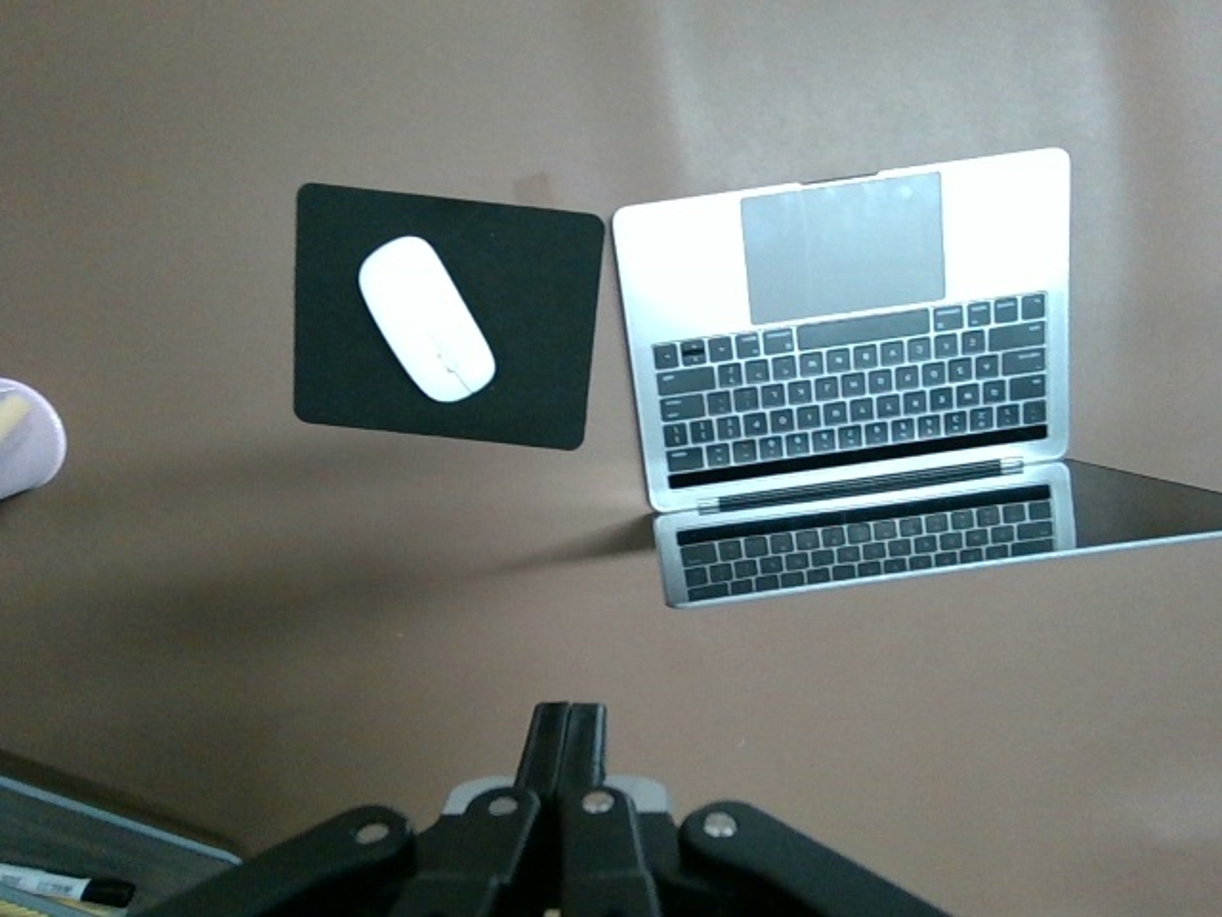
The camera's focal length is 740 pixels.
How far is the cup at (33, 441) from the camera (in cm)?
51.3
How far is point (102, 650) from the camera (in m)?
0.559
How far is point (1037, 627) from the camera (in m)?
0.562
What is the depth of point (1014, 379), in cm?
51.4
